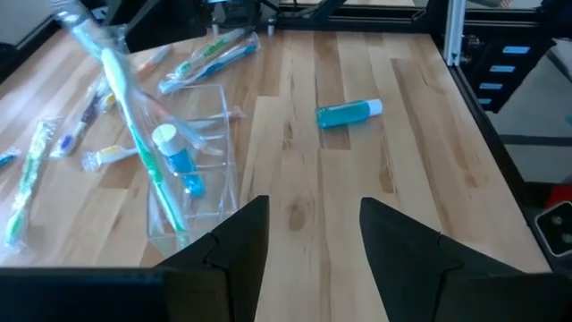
1. How should I move — left/right, up/down — so the gripper aims at the wrapped green toothbrush located at <135, 134> in centimeters? (Use not visible if it's out of view.)
12.5 left; 0.2 up
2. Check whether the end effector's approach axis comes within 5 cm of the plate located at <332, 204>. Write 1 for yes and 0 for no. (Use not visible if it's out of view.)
not visible
3. Is the teal tube located at <177, 159> to your left, gripper-wise? Write 1 for yes and 0 for no. (Use not visible if it's out of view.)
1
